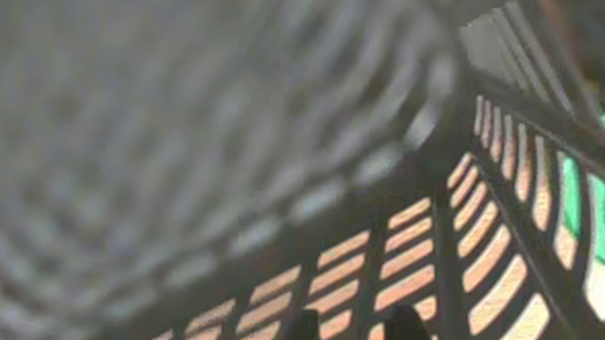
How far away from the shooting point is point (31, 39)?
343 millimetres

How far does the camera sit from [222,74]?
1.094 ft

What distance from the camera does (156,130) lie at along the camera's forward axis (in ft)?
1.132

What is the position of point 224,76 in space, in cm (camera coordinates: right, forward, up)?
(-3.8, 33.4, 4.7)

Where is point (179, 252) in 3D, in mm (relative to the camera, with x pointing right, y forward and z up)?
(-62, 358, -42)

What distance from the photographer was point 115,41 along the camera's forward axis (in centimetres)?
33.7

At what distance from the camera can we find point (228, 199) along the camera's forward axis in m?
0.347

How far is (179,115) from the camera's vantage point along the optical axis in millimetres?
342

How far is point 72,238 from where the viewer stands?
0.366 metres

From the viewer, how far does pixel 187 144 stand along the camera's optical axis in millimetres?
344

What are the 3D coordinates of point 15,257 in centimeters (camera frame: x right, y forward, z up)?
(-15.1, 37.4, -4.5)

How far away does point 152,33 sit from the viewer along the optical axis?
0.334 m
